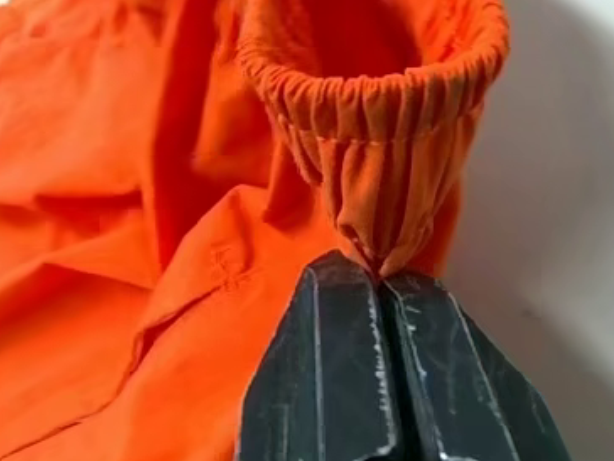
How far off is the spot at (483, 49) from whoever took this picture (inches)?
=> approx. 2.9 in
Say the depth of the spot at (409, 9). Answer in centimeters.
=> approx. 10.0 cm
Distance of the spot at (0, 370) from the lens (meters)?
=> approx. 0.189 m
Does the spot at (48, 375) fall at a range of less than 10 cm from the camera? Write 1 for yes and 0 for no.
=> 0
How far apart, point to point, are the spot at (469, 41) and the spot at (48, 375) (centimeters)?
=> approx. 14.4 cm
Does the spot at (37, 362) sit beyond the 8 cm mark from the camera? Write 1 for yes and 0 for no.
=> 1
